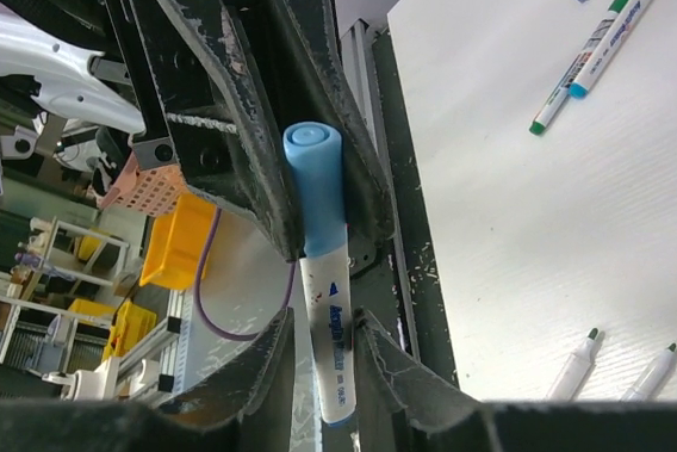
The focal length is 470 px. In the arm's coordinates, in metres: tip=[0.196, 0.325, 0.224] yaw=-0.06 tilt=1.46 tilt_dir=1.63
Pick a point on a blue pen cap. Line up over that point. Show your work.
Blue pen cap: at (312, 144)
Where the gripper would land: (600, 408)
Gap right in the image ≈ 0.051 m (as if seen from straight overhead; perspective puts the point's pixel left of the landing spot)
Gap up in the image ≈ 0.008 m
Image right, in the arm's axes = (cos(yaw), sin(yaw)) = (cos(-0.06), sin(-0.06)) = (0.998, -0.060)
Image up, in the arm's axes = (-sin(yaw), cos(yaw)) = (0.060, 0.998)
Move = gap right × image right + gap up × image up = 0.051 × (0.998, -0.060) + 0.008 × (0.060, 0.998) = (0.051, 0.005) m
Target = tip + move = (0.196, 0.325) + (0.051, 0.005) = (0.247, 0.330) m
Length of the move = √(0.051² + 0.005²) = 0.051 m
Lined up already (within 0.02 m)? 0.051 ≥ 0.02, so no
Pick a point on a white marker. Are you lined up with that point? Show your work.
White marker: at (657, 371)
Where the gripper would land: (600, 408)
Gap right in the image ≈ 0.035 m
Gap up in the image ≈ 0.013 m
Image right, in the arm's axes = (cos(yaw), sin(yaw)) = (cos(-0.06), sin(-0.06)) = (0.998, -0.060)
Image up, in the arm's axes = (-sin(yaw), cos(yaw)) = (0.060, 0.998)
Move = gap right × image right + gap up × image up = 0.035 × (0.998, -0.060) + 0.013 × (0.060, 0.998) = (0.036, 0.011) m
Target = tip + move = (0.196, 0.325) + (0.036, 0.011) = (0.232, 0.336) m
Length of the move = √(0.036² + 0.011²) = 0.038 m
Lined up (within 0.02 m)? 0.038 ≥ 0.02, so no
